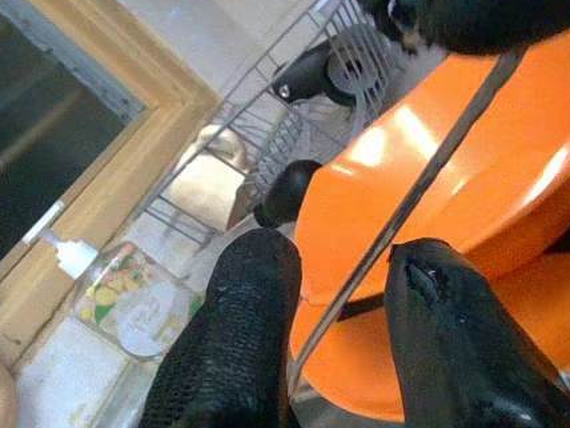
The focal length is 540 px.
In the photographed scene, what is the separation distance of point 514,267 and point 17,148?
600mm

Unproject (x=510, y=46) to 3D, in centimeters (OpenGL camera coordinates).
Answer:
(2.8, 2.1, -6.7)

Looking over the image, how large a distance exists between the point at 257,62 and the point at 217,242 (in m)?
0.375

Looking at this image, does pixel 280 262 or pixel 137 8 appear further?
pixel 137 8

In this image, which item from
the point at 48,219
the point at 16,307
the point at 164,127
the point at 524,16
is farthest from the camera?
the point at 164,127

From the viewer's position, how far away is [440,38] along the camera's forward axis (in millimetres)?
69

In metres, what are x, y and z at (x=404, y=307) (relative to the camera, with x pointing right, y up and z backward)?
(0.019, -0.015, -0.087)

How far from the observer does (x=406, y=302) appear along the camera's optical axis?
8.6cm

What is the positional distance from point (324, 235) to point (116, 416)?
1.000ft

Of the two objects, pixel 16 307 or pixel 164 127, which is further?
pixel 164 127

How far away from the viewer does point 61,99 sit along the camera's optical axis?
708 millimetres

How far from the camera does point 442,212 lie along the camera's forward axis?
0.315 m

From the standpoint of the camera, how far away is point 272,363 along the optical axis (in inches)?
2.61

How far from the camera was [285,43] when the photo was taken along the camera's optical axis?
87.5 centimetres

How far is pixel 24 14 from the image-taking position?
2.280ft

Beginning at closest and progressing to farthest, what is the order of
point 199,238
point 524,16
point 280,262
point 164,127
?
1. point 524,16
2. point 280,262
3. point 199,238
4. point 164,127

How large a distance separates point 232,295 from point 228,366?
0.014 meters

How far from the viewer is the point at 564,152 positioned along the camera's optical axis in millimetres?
168

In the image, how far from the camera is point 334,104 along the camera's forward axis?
1.964 feet

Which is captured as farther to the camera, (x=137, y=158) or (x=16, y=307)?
(x=137, y=158)

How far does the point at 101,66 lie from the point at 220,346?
74.6 centimetres

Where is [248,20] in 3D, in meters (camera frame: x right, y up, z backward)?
(-0.059, 0.309, -0.865)

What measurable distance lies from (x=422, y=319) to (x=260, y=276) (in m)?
0.025
